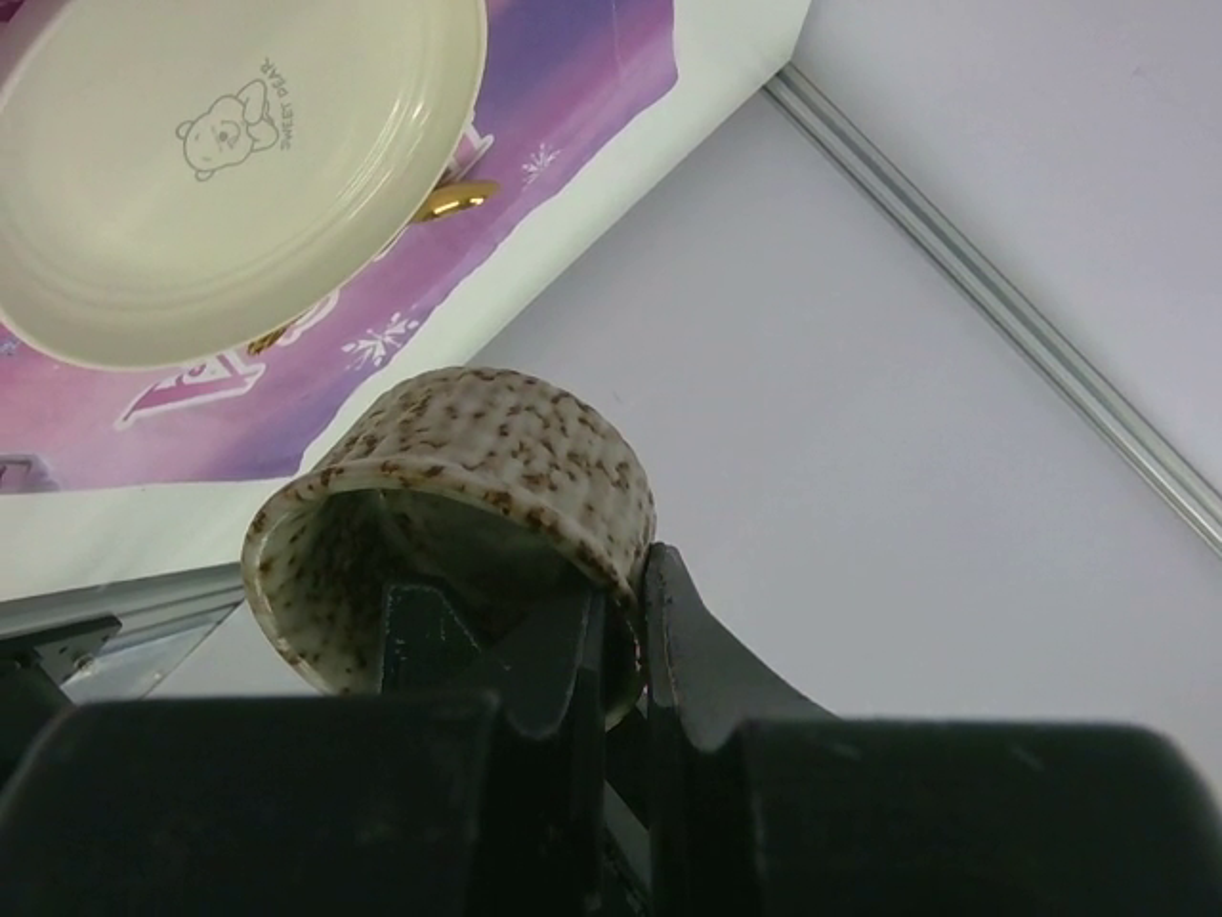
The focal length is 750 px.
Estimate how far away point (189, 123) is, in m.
0.25
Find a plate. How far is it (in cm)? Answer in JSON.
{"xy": [214, 157], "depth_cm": 26.7}
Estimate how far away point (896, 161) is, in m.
0.72
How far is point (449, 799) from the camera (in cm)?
3.1
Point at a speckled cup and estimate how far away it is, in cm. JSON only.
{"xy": [478, 478], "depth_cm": 10.9}
